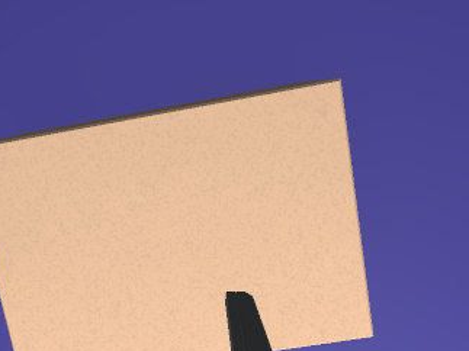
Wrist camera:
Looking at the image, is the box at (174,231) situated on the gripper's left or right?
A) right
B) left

A

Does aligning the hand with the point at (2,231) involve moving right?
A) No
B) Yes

A

